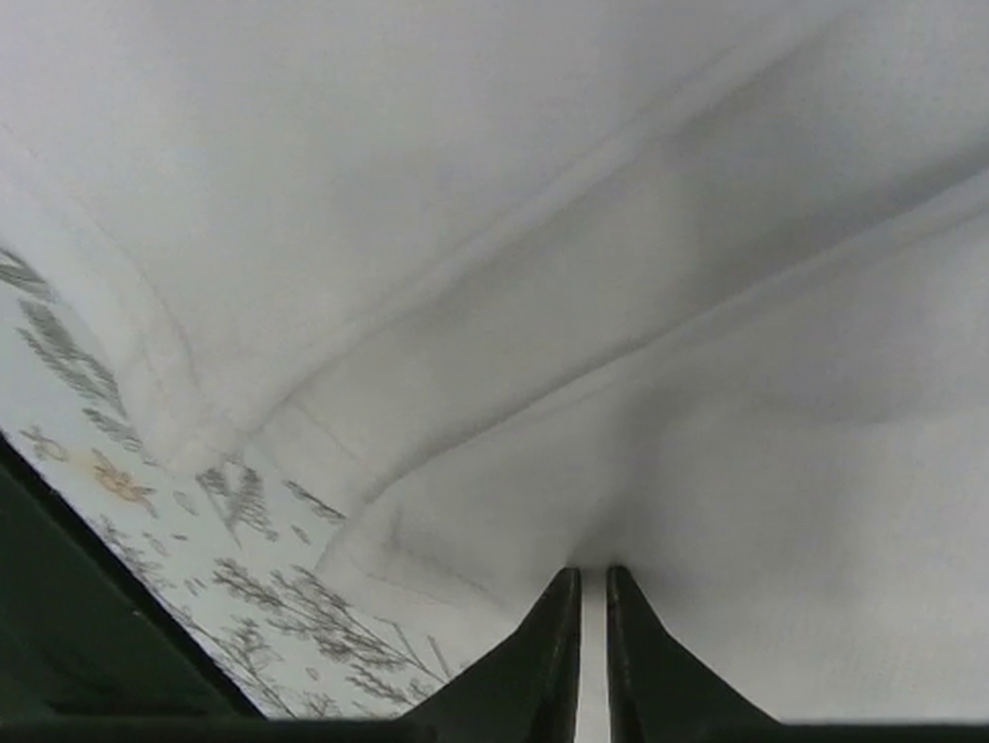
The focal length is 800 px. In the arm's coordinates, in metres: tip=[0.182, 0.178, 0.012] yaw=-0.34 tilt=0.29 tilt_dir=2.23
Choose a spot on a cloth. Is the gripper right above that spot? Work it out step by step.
Cloth: pixel (823, 308)
Where the gripper would land: (592, 580)
Offset right in the picture ~ 0.032 m
Offset up in the picture ~ 0.062 m
Picture right, in the arm's axes = (cos(yaw), sin(yaw)) = (cos(-0.34), sin(-0.34)) = (0.943, -0.333)
Picture up, in the arm's axes = (-sin(yaw), cos(yaw)) = (0.333, 0.943)
Move = offset right * picture right + offset up * picture up = 0.032 * (0.943, -0.333) + 0.062 * (0.333, 0.943) = (0.051, 0.048) m
New position = tip + move = (0.182, 0.178) + (0.051, 0.048) = (0.233, 0.226) m
Distance to move = sqrt(0.051**2 + 0.048**2) = 0.070 m
Lined up (within 0.02 m)? 0.070 >= 0.02, so no
